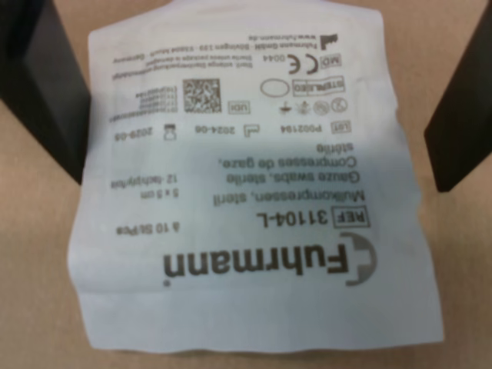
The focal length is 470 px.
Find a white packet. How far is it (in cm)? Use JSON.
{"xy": [250, 184], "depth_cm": 9.7}
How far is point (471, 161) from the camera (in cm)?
10.2
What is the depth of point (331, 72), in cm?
11.0
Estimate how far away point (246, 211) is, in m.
0.095
